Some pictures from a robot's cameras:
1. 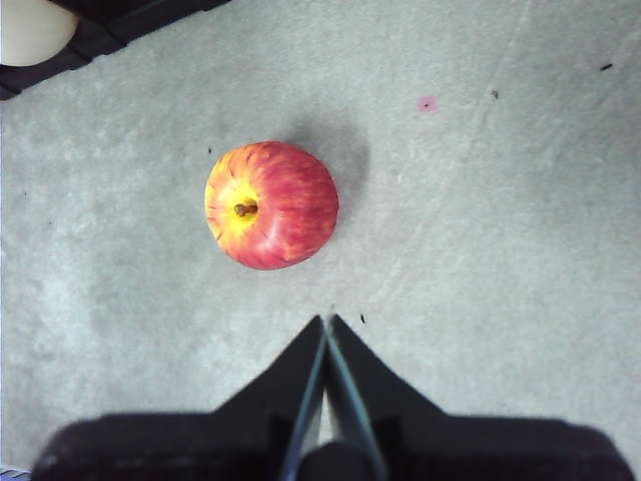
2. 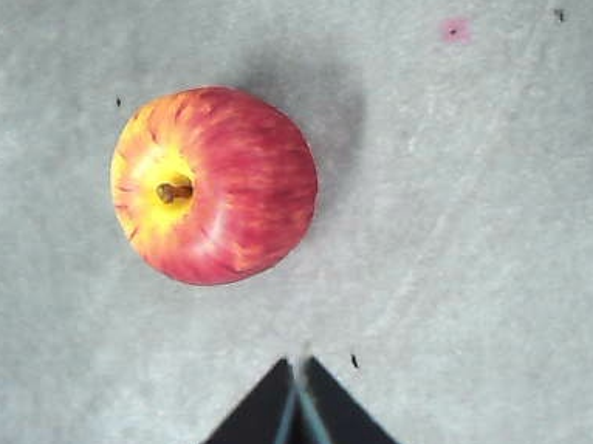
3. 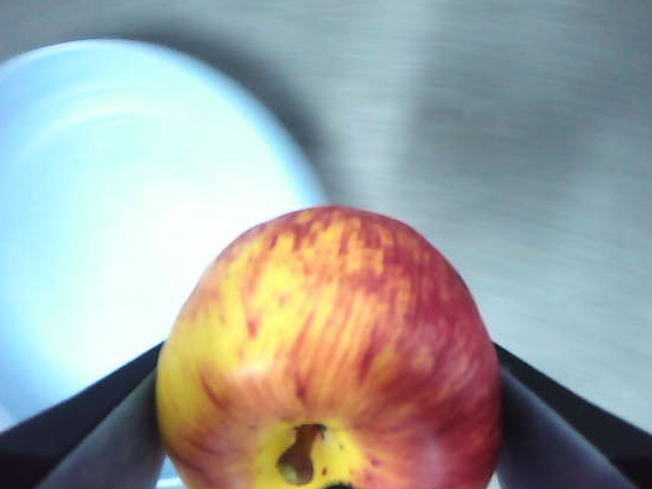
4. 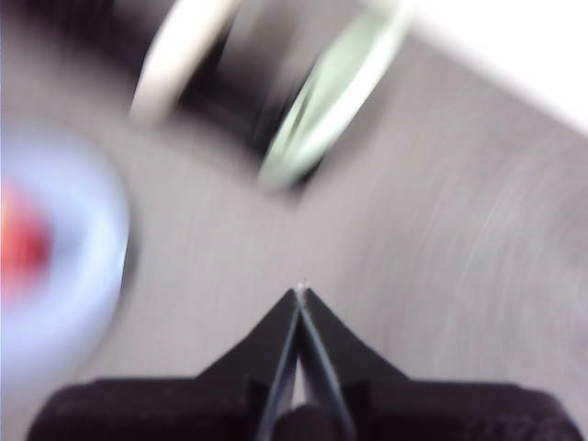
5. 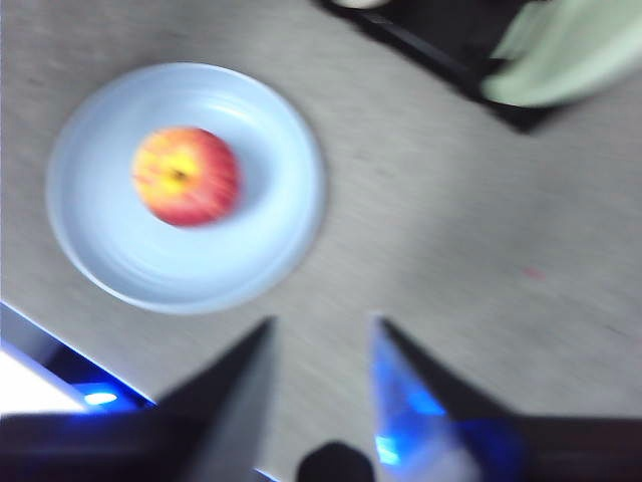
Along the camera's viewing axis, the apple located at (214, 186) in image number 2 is 9 inches out.
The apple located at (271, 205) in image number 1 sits 9 inches from the camera.
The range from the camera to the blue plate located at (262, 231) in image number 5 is 15 inches.
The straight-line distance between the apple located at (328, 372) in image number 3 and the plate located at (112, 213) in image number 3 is 8 inches.
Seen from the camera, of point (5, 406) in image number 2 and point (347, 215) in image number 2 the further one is point (5, 406) in image number 2.
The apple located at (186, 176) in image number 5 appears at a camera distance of 12 inches.
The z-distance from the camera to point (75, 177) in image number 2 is 14 inches.
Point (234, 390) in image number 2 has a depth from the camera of 12 inches.
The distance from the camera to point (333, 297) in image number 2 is 11 inches.
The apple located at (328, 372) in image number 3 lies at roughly 3 inches from the camera.
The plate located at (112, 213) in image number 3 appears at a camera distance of 10 inches.
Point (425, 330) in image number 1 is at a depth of 11 inches.
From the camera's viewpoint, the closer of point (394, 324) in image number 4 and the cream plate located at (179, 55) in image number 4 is the cream plate located at (179, 55) in image number 4.
